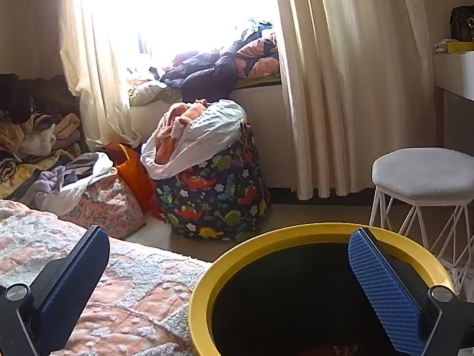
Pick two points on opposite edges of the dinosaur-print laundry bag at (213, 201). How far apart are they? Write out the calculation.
Real span ≈ 50.9 cm
Opposite edges: (172, 228), (260, 171)
Span in pixels = √((260 − 172)² + (228 − 171)²) = 105 px
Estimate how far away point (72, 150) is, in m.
1.794
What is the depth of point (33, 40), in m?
2.260
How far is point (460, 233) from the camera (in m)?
0.889
